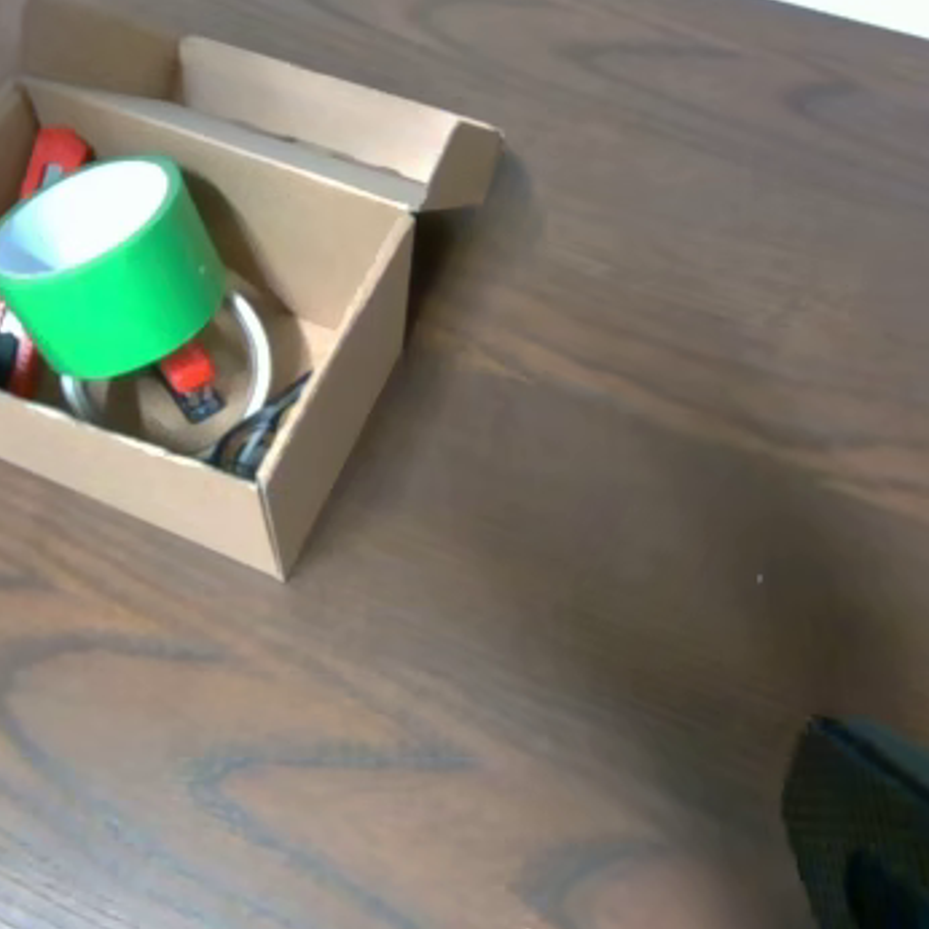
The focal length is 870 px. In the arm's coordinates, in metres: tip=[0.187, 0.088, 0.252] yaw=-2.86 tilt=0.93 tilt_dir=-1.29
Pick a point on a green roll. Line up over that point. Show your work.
Green roll: pixel (98, 261)
Where the gripper would land: (368, 896)
Offset right in the picture ≈ -0.102 m
Offset up in the picture ≈ 0.204 m
Picture right, in the arm's axes = (cos(yaw), sin(yaw)) = (cos(-2.86), sin(-2.86)) = (-0.961, -0.278)
Picture up, in the arm's axes = (-sin(yaw), cos(yaw)) = (0.278, -0.961)
Move = offset right × picture right + offset up × picture up = -0.102 × (-0.961, -0.278) + 0.204 × (0.278, -0.961) = (0.155, -0.168) m
Goal = tip + move = (0.187, 0.088) + (0.155, -0.168) = (0.342, -0.080) m
Distance to move = √(0.155² + (-0.168)²) = 0.229 m
Already lined up (within 0.02 m)? 0.229 ≥ 0.02, so no
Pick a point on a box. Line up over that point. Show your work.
Box: pixel (312, 157)
Where the gripper would land: (368, 896)
Offset right in the picture ≈ -0.027 m
Offset up in the picture ≈ 0.274 m
Picture right, in the arm's axes = (cos(yaw), sin(yaw)) = (cos(-2.86), sin(-2.86)) = (-0.961, -0.278)
Picture up, in the arm's axes = (-sin(yaw), cos(yaw)) = (0.278, -0.961)
Move = offset right × picture right + offset up × picture up = -0.027 × (-0.961, -0.278) + 0.274 × (0.278, -0.961) = (0.102, -0.256) m
Goal = tip + move = (0.187, 0.088) + (0.102, -0.256) = (0.289, -0.168) m
Distance to move = √(0.102² + (-0.256)²) = 0.276 m
Already lined up (within 0.02 m)? 0.276 ≥ 0.02, so no
